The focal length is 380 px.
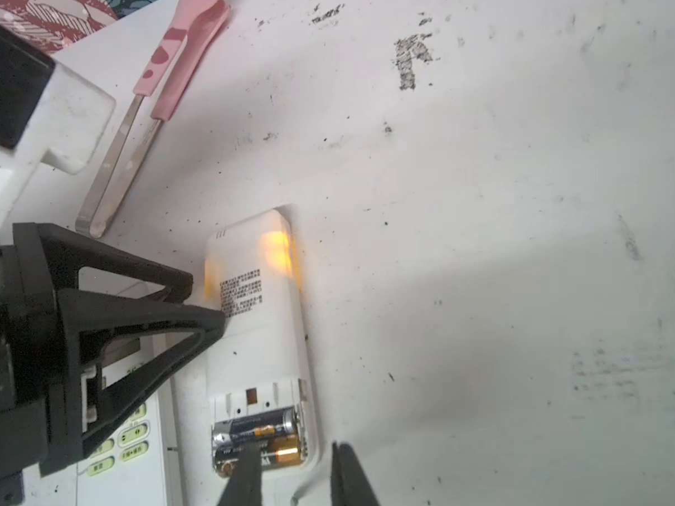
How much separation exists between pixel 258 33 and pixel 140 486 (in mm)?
318

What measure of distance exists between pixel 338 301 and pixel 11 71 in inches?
6.21

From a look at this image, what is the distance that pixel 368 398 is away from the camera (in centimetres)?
17.9

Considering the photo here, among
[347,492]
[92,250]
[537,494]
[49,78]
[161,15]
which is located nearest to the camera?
[347,492]

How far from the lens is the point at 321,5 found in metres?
0.306

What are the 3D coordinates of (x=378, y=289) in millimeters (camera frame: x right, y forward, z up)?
(20, 198, -18)

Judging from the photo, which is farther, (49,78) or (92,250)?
(92,250)

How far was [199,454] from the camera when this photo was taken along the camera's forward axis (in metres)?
0.188

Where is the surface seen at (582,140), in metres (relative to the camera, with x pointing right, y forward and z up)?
(0.121, 0.202, 0.053)

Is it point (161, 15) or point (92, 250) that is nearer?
point (92, 250)

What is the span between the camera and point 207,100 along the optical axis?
299 mm

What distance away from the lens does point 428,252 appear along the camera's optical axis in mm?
199

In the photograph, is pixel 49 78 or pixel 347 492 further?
pixel 49 78

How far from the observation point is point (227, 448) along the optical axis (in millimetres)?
174

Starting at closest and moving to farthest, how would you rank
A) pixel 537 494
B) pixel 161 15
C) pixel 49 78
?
pixel 49 78 < pixel 537 494 < pixel 161 15

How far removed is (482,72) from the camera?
0.771 ft

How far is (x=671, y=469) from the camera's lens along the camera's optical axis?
14.6 centimetres

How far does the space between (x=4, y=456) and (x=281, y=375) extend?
10.4 cm

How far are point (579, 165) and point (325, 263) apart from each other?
13.4 cm

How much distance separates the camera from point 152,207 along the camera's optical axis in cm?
26.9

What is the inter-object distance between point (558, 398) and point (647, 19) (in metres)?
0.198

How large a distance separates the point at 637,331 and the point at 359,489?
0.147m

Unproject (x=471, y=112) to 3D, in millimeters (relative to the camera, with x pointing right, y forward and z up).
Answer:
(76, 226, 76)
